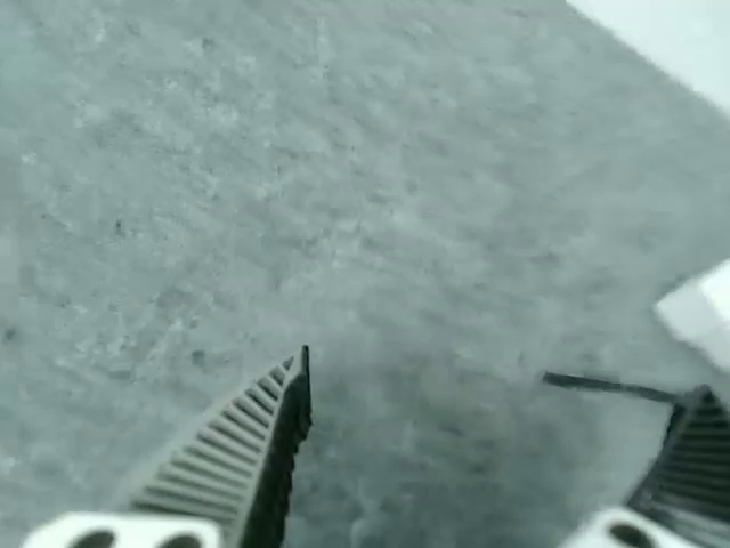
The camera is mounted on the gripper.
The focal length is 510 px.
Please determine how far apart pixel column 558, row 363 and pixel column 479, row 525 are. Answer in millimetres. Around 70 millimeters.
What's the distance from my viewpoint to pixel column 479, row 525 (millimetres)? Approximately 160 millimeters.
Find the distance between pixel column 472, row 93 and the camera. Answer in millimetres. The depth is 267 millimeters.
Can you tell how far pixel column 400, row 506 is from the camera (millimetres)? The depth is 157 millimeters.
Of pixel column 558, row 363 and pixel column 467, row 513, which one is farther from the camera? Pixel column 558, row 363 is further.
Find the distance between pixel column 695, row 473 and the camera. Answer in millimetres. Around 84 millimeters.
